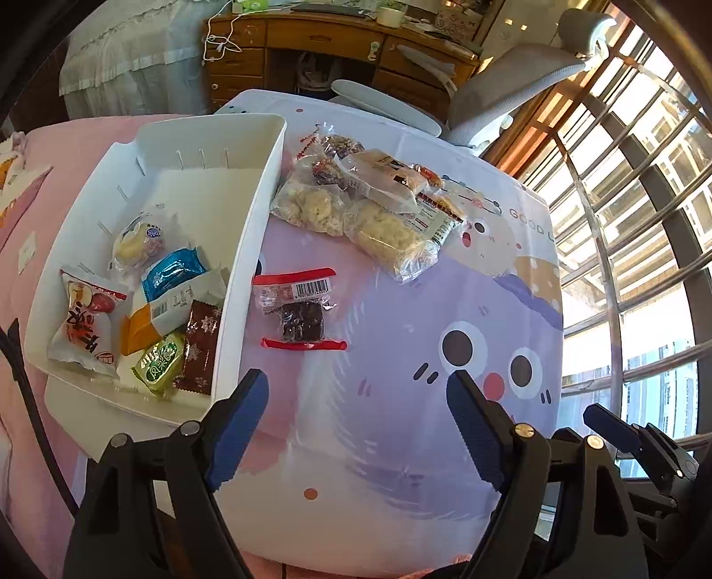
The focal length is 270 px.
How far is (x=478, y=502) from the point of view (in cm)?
22.3

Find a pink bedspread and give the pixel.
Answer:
(67, 147)

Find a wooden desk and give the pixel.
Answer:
(321, 49)

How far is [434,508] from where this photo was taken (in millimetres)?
216

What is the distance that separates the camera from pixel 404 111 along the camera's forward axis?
0.43 meters

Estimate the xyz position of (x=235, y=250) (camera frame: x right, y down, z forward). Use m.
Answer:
(-0.130, -0.056, 0.277)

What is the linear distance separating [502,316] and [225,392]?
314 mm

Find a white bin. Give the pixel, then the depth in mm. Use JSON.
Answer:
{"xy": [256, 209], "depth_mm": 213}

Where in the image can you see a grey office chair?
(503,85)

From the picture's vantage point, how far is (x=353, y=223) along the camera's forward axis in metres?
0.28

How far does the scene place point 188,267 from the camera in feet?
0.78

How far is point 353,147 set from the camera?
33.2cm

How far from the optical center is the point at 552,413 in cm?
27.6

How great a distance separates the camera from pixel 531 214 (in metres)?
0.41

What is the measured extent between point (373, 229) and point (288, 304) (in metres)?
0.12

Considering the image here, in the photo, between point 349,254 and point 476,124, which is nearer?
point 349,254

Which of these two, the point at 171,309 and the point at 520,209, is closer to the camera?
the point at 171,309

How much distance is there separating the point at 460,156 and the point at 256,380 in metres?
0.49

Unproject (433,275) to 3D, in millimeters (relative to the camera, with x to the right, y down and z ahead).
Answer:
(93, -31, 312)

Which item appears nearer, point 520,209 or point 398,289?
point 398,289

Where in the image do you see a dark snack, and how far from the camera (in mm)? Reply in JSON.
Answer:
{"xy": [298, 310], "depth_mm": 252}

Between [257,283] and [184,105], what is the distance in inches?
58.55
